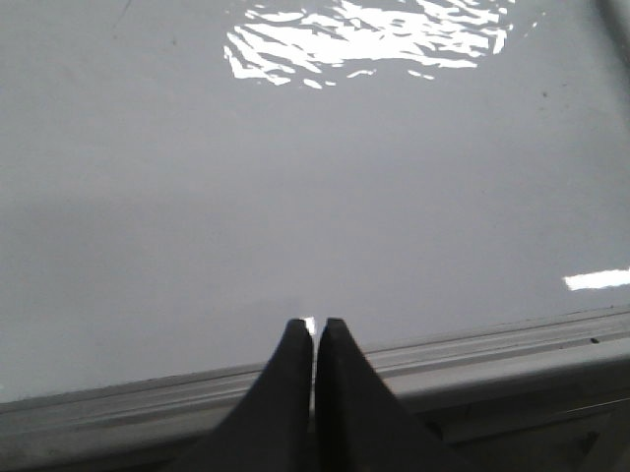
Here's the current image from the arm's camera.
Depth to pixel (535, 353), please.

Close to 162mm.

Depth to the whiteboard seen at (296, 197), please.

Close to 169mm.

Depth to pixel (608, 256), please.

Close to 182mm.

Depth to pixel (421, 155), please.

Close to 179mm.

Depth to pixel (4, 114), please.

Close to 157mm.

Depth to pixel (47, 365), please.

Close to 146mm.

